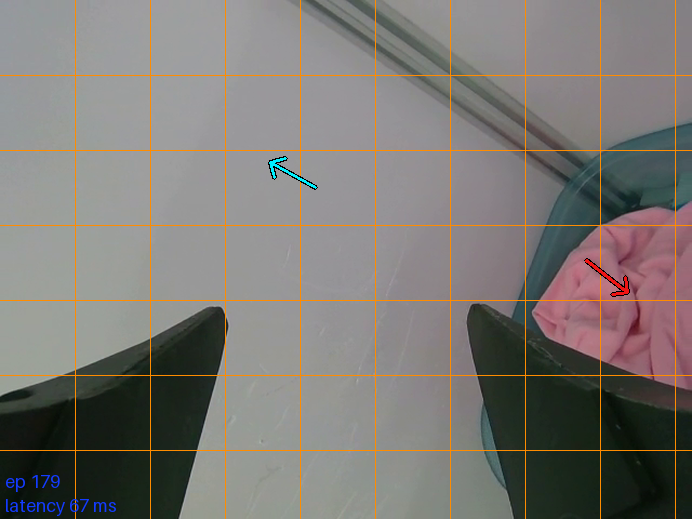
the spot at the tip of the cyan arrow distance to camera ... 14 inches.
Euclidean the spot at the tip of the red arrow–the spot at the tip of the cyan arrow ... 13 inches.
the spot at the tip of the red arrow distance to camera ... 15 inches.
